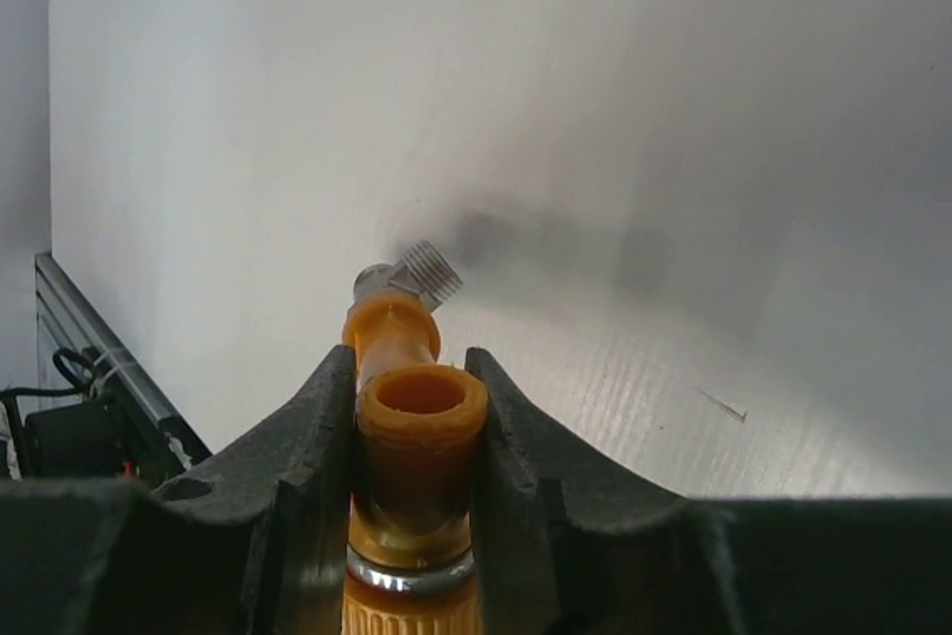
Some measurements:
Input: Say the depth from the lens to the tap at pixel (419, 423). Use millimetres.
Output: Around 110 millimeters
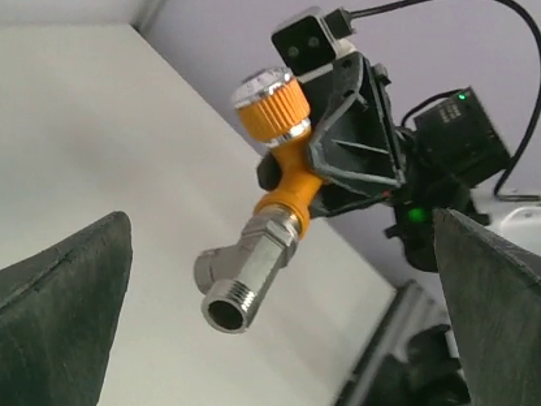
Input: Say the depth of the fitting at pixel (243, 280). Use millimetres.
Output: Around 200 millimeters
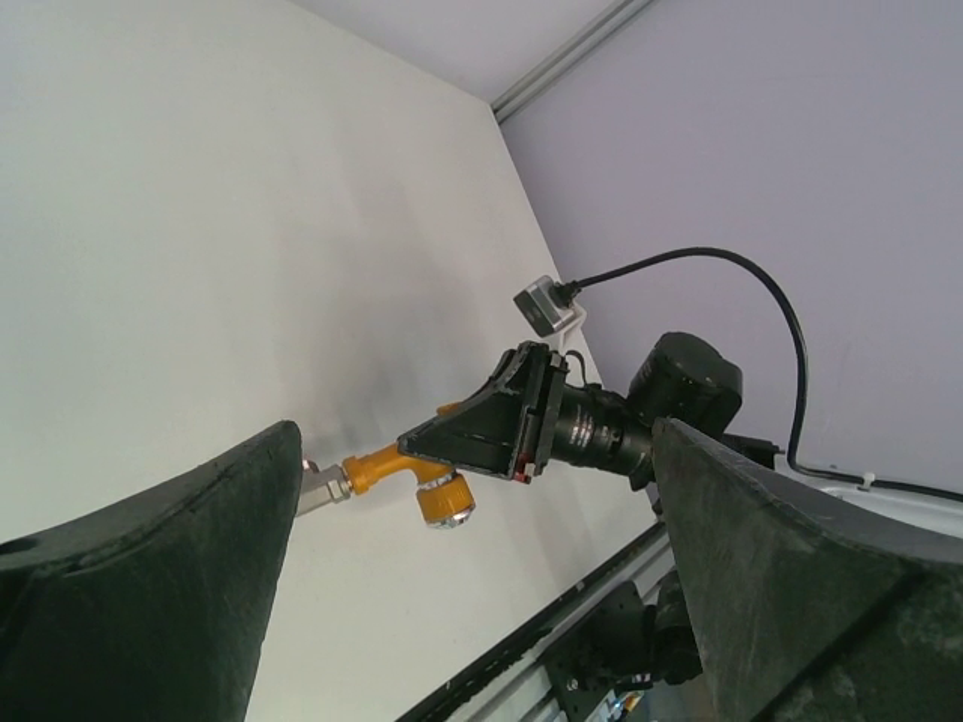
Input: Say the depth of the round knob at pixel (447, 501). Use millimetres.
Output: Around 406 millimeters
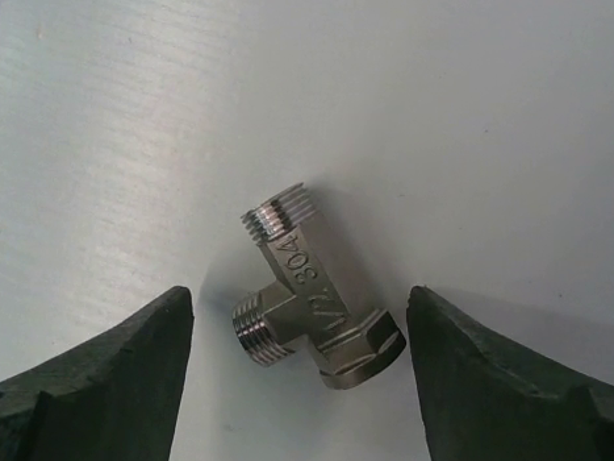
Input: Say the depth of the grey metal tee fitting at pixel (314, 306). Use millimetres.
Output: Around 137 millimeters
